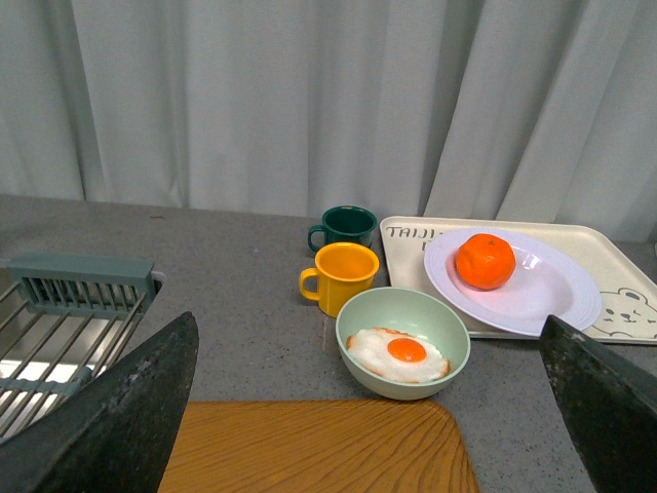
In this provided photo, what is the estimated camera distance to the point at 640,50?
53.9 centimetres

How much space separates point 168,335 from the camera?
8.6cm

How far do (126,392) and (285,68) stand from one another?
57.2 cm

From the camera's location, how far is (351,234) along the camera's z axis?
535mm

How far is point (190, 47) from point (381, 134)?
0.293m

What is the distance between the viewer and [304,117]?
60.5cm

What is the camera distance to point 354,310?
1.462ft

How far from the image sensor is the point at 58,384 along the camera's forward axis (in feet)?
1.489

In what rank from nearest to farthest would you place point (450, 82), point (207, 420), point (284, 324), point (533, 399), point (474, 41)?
point (207, 420)
point (533, 399)
point (284, 324)
point (474, 41)
point (450, 82)

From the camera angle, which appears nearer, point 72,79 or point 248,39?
point 248,39

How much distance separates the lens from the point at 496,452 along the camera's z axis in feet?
1.193

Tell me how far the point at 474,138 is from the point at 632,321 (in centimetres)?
32.2

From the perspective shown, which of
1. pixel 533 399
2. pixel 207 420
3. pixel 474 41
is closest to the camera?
pixel 207 420

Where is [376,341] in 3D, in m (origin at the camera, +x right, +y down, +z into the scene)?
(0.051, 0.094, 0.432)

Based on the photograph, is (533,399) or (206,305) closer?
(533,399)

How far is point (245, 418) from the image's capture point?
366 millimetres

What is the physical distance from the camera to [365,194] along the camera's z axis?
2.211 feet

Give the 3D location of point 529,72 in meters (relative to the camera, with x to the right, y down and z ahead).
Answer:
(0.281, -0.251, 0.568)

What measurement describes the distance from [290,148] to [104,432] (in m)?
0.600

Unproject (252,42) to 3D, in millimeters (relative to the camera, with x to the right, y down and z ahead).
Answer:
(-103, -284, 552)

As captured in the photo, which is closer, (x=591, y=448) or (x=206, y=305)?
(x=591, y=448)

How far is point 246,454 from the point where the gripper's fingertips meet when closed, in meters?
0.288

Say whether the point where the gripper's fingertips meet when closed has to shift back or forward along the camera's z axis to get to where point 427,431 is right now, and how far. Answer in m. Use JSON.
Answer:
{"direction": "forward", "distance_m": 0.262}

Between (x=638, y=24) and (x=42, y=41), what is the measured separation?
0.807 meters

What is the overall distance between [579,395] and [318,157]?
1.947 ft

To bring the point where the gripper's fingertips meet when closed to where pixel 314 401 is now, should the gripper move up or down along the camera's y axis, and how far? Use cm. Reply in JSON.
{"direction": "down", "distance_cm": 12.2}

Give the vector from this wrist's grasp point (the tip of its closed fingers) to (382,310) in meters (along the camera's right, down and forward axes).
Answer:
(0.051, 0.047, 0.362)
